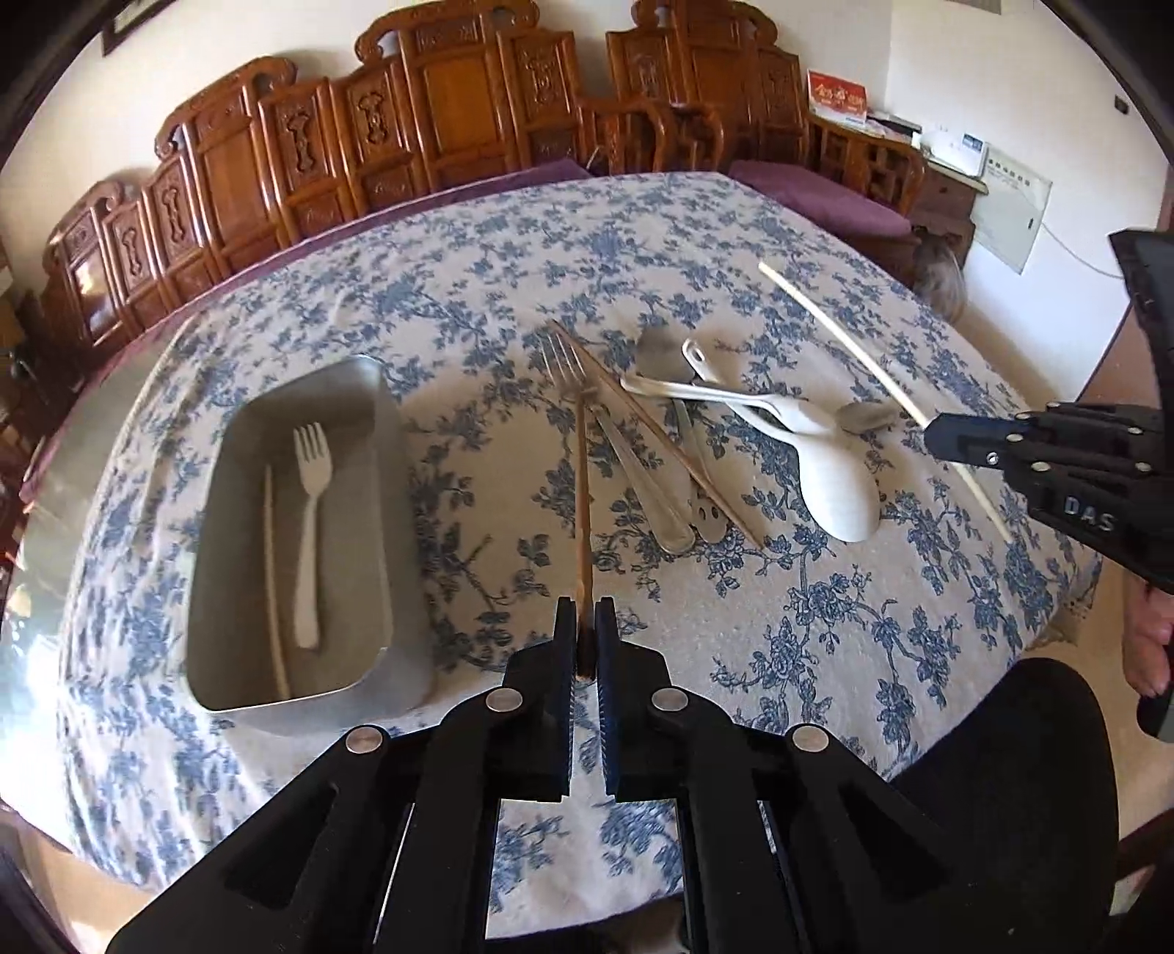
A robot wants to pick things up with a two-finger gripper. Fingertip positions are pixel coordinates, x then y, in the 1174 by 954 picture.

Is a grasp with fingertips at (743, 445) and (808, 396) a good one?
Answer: Yes

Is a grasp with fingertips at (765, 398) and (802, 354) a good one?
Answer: No

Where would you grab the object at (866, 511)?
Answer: [[741, 447], [790, 392]]

